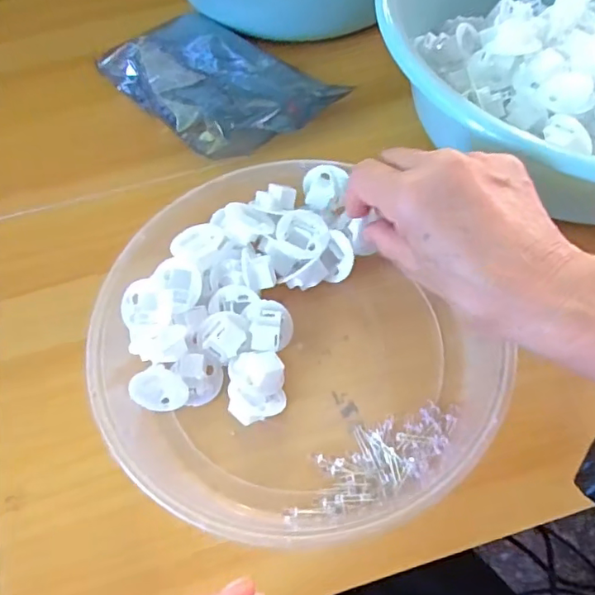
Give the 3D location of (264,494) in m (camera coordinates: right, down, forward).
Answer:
(-0.018, 0.106, 0.289)

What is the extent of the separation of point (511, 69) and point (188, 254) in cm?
24.0

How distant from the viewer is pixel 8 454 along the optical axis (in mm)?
310

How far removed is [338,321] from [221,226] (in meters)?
0.094

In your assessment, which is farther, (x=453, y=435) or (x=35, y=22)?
(x=35, y=22)

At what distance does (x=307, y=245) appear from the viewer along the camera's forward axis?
0.339 m

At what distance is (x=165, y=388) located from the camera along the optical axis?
314mm

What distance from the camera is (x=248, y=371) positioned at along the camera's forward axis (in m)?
0.310

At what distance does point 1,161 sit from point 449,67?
0.353 metres

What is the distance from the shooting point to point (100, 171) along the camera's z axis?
1.461 feet

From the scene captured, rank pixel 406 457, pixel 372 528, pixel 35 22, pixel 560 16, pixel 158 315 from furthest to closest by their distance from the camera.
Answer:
1. pixel 35 22
2. pixel 560 16
3. pixel 158 315
4. pixel 406 457
5. pixel 372 528

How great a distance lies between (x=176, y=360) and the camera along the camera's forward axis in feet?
1.013

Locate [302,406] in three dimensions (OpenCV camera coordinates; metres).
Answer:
(0.003, 0.064, 0.316)

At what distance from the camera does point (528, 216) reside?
0.247m

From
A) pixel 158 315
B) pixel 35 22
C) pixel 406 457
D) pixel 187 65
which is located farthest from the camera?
pixel 35 22

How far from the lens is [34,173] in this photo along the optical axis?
0.428 m

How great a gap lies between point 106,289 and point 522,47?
0.976 feet

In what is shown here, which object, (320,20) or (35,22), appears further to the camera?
(35,22)

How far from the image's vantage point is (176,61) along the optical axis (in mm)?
445

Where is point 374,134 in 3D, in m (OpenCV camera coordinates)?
(0.057, -0.120, 0.397)

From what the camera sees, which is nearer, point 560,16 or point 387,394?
point 387,394

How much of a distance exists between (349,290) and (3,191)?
27.6 centimetres

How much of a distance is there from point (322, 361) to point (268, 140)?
0.582 ft
